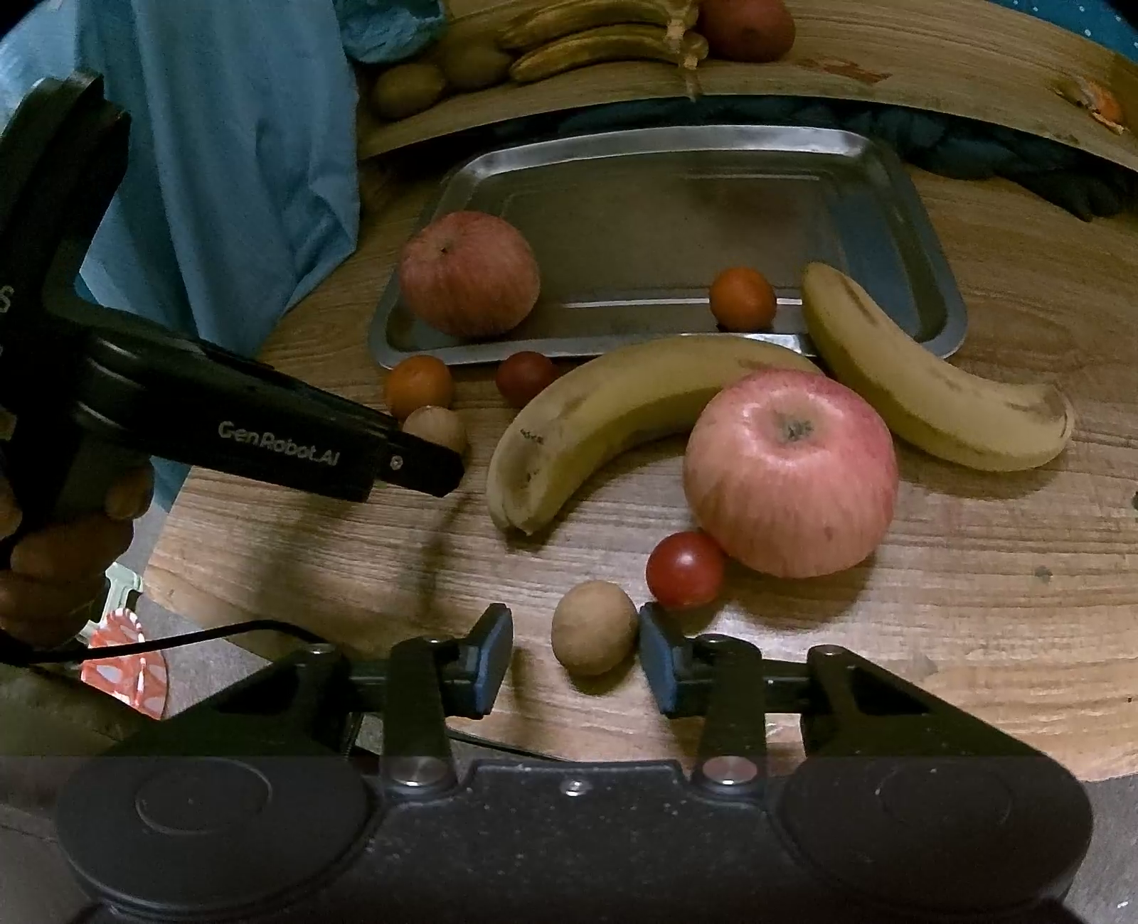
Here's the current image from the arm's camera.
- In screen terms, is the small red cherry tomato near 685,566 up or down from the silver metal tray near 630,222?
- Down
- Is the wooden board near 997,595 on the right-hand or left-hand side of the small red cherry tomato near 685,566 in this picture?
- Right
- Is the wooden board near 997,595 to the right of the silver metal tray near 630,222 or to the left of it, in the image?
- Right
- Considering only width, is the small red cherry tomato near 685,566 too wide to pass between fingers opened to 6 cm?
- No
